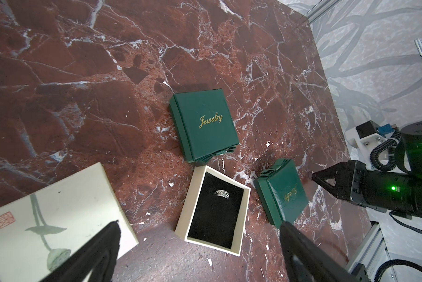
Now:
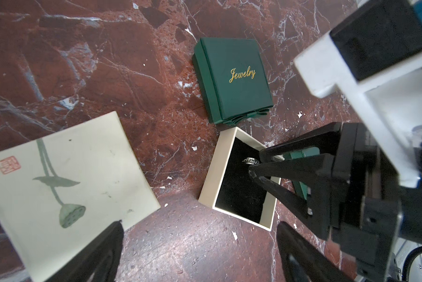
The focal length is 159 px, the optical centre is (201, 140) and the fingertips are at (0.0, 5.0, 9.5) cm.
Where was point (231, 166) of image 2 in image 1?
[204, 199]
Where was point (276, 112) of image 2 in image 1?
[245, 144]
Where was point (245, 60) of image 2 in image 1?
[213, 107]
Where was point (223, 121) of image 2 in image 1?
[194, 161]
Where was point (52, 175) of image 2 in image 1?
[42, 224]
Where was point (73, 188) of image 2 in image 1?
[60, 235]
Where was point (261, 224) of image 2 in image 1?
[232, 250]
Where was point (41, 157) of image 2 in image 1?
[34, 210]
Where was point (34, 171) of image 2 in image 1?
[26, 222]
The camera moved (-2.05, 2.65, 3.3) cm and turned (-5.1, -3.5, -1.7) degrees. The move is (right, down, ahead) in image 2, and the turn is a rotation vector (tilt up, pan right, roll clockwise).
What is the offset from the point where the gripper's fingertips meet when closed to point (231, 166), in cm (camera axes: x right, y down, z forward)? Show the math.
Same point in image 1: (204, 199)
Lens distortion: small
Without the rotation = (204, 199) rotated by (5.1, 3.5, 1.7) degrees = (212, 184)
Shift in x = 212 − 231 = -19 px
Pixels from centre = 212 − 201 = 11 px
Depth = (focal length × move right − pixels from centre × move ahead) / shift = (159 × (-2.05) − 11 × 3.3) / (-19) = (-325.95 − 36.3) / (-19) = -362.25 / (-19) = 19.1 cm
Right of the camera ≈ 3.7 cm
Down from the camera ≈ 2.9 cm
Offset = (right, down, depth) − fingertips = (3.7, 2.9, 19.1) − (0.0, 5.0, 9.5) = (3.7, -2.1, 9.6) cm
Is that point where the fingertips would close? no
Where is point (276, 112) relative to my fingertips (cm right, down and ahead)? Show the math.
Same point in image 1: (245, 144)
Lens distortion: small
Without the rotation = (245, 144) rotated by (5.1, 3.5, 1.7) degrees = (256, 131)
Shift in x = 256 − 276 = -20 px
Pixels from centre = 256 − 201 = 55 px
Depth = (focal length × move right − pixels from centre × move ahead) / shift = (159 × (-2.05) − 55 × 3.3) / (-20) = (-325.95 − 181.5) / (-20) = -507.45 / (-20) = 25.4 cm
Right of the camera ≈ 12.0 cm
Down from the camera ≈ -4.2 cm
Offset = (right, down, depth) − fingertips = (12.0, -4.2, 25.4) − (0.0, 5.0, 9.5) = (12.0, -9.2, 15.9) cm
Is that point where the fingertips would close? no
